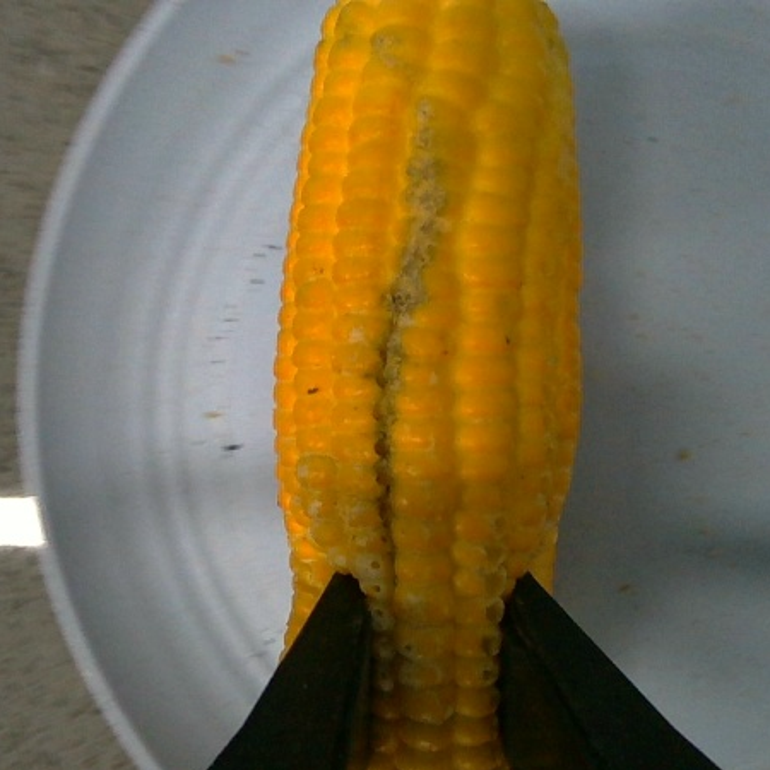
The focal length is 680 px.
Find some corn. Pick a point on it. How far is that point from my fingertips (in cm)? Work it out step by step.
Where the fingertips would meet: at (406, 571), depth ≈ 10.0 cm
Corn: at (426, 418), depth ≈ 8.5 cm
Forward = object depth - fingertip depth = 8.5 - 10.0 = -1.5 cm
Right of the fingertips ≈ 0.1 cm
Down from the fingertips ≈ -2.3 cm
Straight-line distance = √(forward² + right² + down²) = √((-1.5)² + 0.1² + (-2.3)²) = 2.7 cm
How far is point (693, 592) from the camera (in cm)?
13.4
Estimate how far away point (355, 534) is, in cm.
8.8
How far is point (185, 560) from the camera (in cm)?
16.1
